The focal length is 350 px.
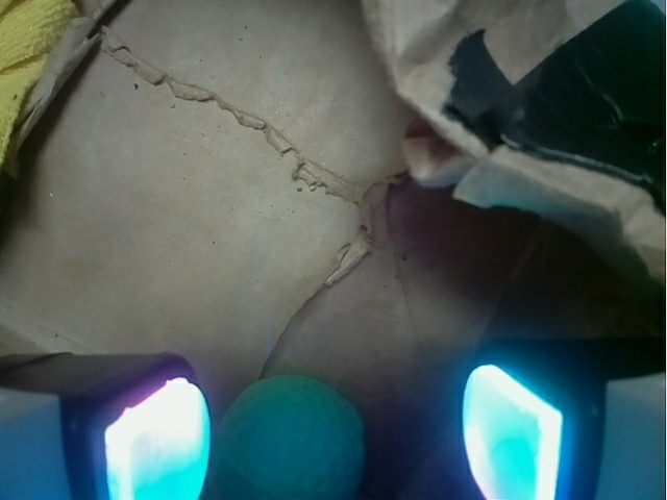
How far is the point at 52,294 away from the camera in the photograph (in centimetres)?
11.0

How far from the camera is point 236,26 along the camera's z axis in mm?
103

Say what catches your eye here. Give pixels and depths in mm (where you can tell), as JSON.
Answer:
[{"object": "brown paper bag", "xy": [425, 54]}, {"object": "small dimpled mint-green ball", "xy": [289, 438], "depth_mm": 82}]

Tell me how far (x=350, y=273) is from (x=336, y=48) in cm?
7.1

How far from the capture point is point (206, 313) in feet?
0.371

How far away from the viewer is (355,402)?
0.376ft

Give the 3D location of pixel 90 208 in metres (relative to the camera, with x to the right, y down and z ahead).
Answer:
(-0.073, -0.015, 0.108)

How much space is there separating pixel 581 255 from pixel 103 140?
0.159 meters

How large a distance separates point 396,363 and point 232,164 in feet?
0.275

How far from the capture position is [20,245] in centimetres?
10.8

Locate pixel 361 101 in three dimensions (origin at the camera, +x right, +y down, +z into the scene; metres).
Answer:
(0.014, -0.048, 0.106)

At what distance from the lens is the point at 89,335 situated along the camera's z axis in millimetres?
112

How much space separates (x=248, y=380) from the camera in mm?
115

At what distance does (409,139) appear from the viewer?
106mm
